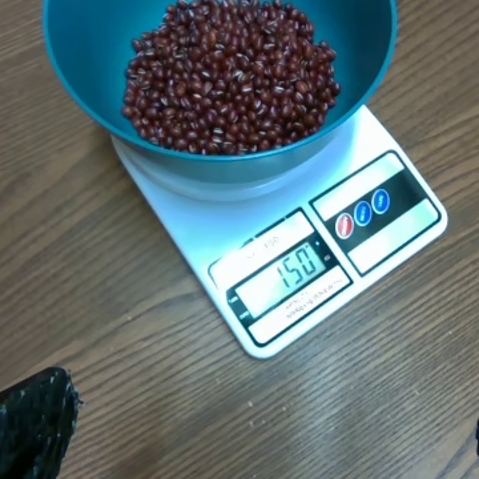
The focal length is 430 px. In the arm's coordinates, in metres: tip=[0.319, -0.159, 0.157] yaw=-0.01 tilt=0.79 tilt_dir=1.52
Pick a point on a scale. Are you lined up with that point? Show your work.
Scale: at (289, 240)
Going straight down, the gripper lands at: (269, 391)
Error right in the picture ≈ 0.009 m
Error up in the picture ≈ 0.085 m
Picture right, in the arm's axes = (cos(yaw), sin(yaw)) = (cos(-0.01), sin(-0.01)) = (1.000, -0.010)
Picture up, in the arm's axes = (-sin(yaw), cos(yaw)) = (0.010, 1.000)
Move = error right × picture right + error up × picture up = 0.009 × (1.000, -0.010) + 0.085 × (0.010, 1.000) = (0.010, 0.085) m
New position = tip + move = (0.319, -0.159) + (0.010, 0.085) = (0.329, -0.074) m
Length of the move = √(0.010² + 0.085²) = 0.086 m
Lined up (within 0.02 m)? 0.086 ≥ 0.02, so no
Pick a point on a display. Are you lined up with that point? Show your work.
Display: at (292, 272)
Going straight down, the gripper lands at: (269, 391)
Error right in the picture ≈ 0.011 m
Error up in the picture ≈ 0.067 m
Picture right, in the arm's axes = (cos(yaw), sin(yaw)) = (cos(-0.01), sin(-0.01)) = (1.000, -0.010)
Picture up, in the arm's axes = (-sin(yaw), cos(yaw)) = (0.010, 1.000)
Move = error right × picture right + error up × picture up = 0.011 × (1.000, -0.010) + 0.067 × (0.010, 1.000) = (0.012, 0.067) m
New position = tip + move = (0.319, -0.159) + (0.012, 0.067) = (0.331, -0.092) m
Length of the move = √(0.012² + 0.067²) = 0.068 m
Lined up (within 0.02 m)? 0.068 ≥ 0.02, so no
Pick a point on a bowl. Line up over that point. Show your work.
Bowl: at (91, 28)
Going straight down, the gripper lands at: (269, 391)
Error right in the picture ≈ -0.100 m
Error up in the picture ≈ 0.179 m
Picture right, in the arm's axes = (cos(yaw), sin(yaw)) = (cos(-0.01), sin(-0.01)) = (1.000, -0.010)
Picture up, in the arm's axes = (-sin(yaw), cos(yaw)) = (0.010, 1.000)
Move = error right × picture right + error up × picture up = -0.100 × (1.000, -0.010) + 0.179 × (0.010, 1.000) = (-0.098, 0.180) m
New position = tip + move = (0.319, -0.159) + (-0.098, 0.180) = (0.221, 0.021) m
Length of the move = √((-0.098)² + 0.180²) = 0.205 m
Lined up before the move (within 0.02 m)? 0.205 ≥ 0.02, so no
